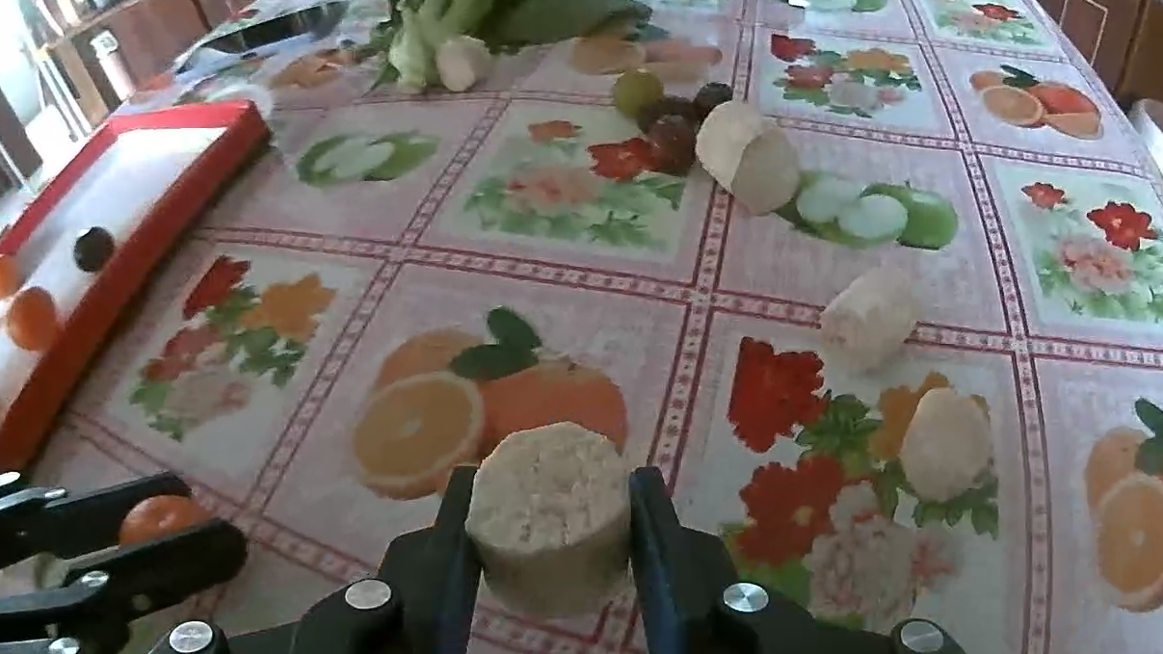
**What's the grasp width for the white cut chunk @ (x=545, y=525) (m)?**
The white cut chunk @ (x=545, y=525) is approximately 0.028 metres in width.

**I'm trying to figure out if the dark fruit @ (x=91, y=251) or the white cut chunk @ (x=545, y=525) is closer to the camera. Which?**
From the camera's viewpoint, the closer of the dark fruit @ (x=91, y=251) and the white cut chunk @ (x=545, y=525) is the white cut chunk.

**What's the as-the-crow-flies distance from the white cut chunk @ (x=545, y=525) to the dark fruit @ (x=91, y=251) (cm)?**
Measured point to point, the white cut chunk @ (x=545, y=525) and the dark fruit @ (x=91, y=251) are 32.5 centimetres apart.

